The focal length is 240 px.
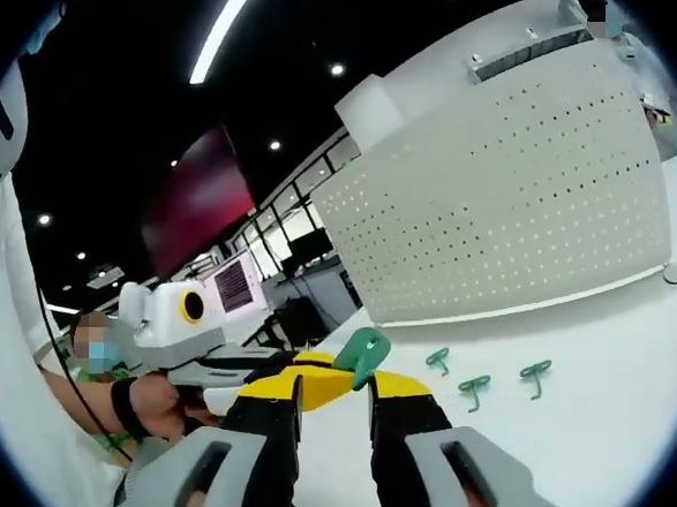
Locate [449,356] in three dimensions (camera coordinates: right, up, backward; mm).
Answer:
(183, -168, -346)

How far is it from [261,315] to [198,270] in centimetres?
548.3

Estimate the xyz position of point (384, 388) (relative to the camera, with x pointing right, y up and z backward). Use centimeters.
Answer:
(1.9, -5.6, -8.9)

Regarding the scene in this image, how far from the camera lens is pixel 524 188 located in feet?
0.904

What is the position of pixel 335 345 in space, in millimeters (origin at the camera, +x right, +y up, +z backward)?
(-9, -240, -608)

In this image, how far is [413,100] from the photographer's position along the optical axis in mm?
2374

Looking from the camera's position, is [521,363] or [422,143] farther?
[422,143]

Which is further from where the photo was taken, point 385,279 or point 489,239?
point 385,279

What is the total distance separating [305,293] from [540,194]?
102.32 inches

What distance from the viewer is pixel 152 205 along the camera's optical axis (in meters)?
0.770

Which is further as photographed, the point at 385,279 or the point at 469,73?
the point at 469,73

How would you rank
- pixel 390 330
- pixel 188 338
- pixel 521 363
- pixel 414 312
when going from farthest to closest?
pixel 390 330, pixel 414 312, pixel 521 363, pixel 188 338

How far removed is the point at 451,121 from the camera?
0.309m

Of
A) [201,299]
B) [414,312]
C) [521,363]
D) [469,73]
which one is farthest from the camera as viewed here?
[469,73]

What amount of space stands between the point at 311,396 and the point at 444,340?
35.4 cm

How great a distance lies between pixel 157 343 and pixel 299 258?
2.935m

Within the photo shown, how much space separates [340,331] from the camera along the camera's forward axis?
682mm

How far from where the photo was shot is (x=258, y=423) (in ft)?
0.204

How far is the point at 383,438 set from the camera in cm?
5.9

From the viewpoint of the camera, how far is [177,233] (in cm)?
76.0

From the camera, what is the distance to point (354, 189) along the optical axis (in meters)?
0.485

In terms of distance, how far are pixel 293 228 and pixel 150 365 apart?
540.1cm

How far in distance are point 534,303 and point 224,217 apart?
0.814 metres
